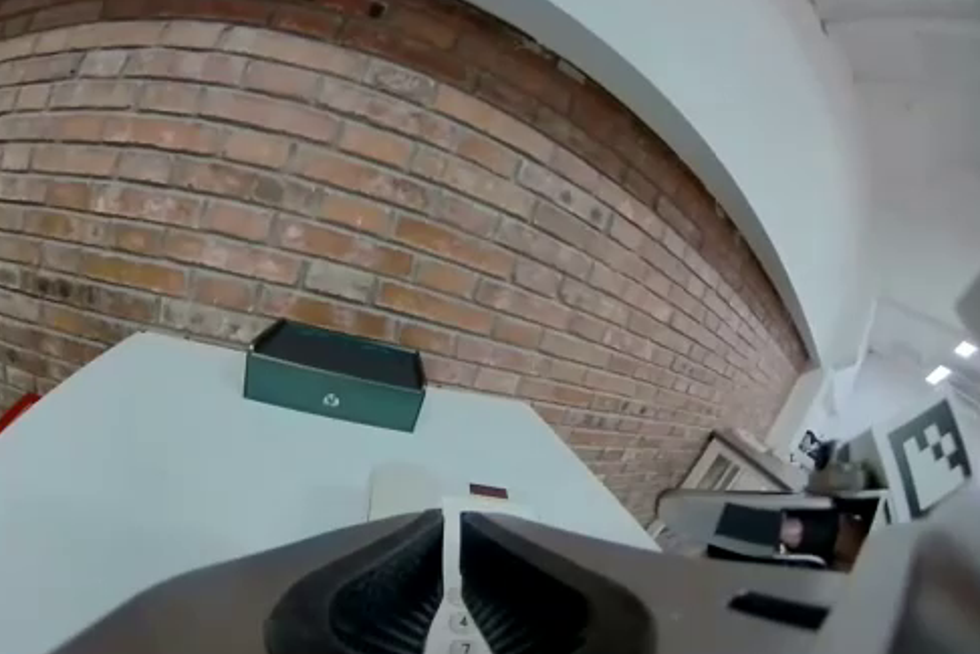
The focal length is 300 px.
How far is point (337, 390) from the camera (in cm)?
38.5
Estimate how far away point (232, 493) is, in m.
0.239
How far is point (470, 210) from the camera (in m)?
0.506
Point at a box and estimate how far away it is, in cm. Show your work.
Position in the image: (311, 370)
Endpoints: (249, 355), (424, 394)
Size in the image = √((424 − 249)² + (394 − 355)²) = 179 px
Real size ≈ 23.8 cm
Depth = focal length × real size ÷ size in the image = 300 × 23.8 ÷ 179 = 39.9 cm
